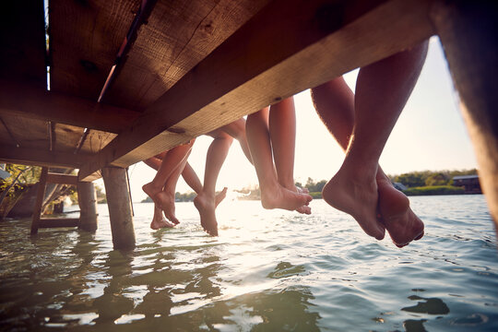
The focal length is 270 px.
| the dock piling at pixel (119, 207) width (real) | 15.6 centimeters. |
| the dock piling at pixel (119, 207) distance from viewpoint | 199.3 centimeters. |
